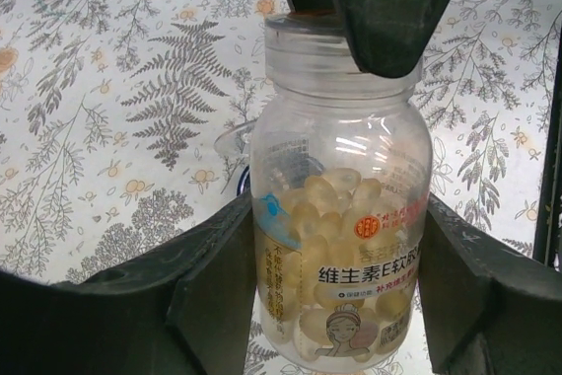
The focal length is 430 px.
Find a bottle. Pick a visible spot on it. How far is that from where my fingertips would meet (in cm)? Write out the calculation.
Where the fingertips would meet: pixel (337, 199), depth ≈ 14.9 cm
Bottle: pixel (340, 146), depth ≈ 9.7 cm
Ahead = object depth - fingertip depth = 9.7 - 14.9 = -5.2 cm
Right of the fingertips ≈ 0.1 cm
Down from the fingertips ≈ -1.9 cm
Distance = sqrt(ahead^2 + right^2 + down^2) = sqrt((-5.2)^2 + 0.1^2 + (-1.9)^2) = 5.5 cm
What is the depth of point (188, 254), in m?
0.087
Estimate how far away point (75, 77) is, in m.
0.409
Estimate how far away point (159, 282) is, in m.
0.069
